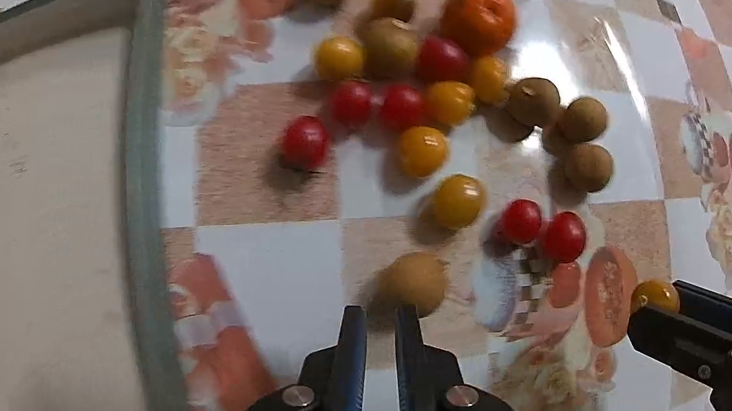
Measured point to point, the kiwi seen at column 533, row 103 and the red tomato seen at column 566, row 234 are 6.1 centimeters apart.
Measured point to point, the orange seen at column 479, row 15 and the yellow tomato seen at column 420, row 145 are 6.8 centimeters apart.
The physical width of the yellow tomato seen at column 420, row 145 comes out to 2.1 centimeters.
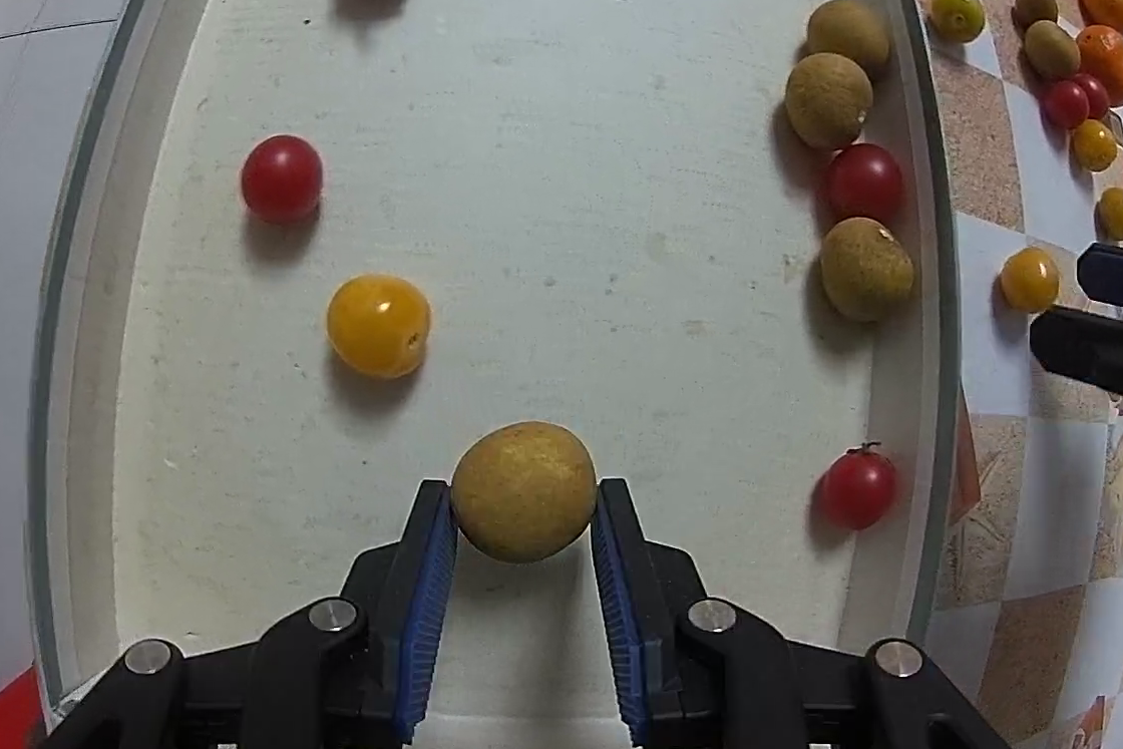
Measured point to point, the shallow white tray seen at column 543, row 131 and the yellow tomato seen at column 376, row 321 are 6.5 centimeters apart.
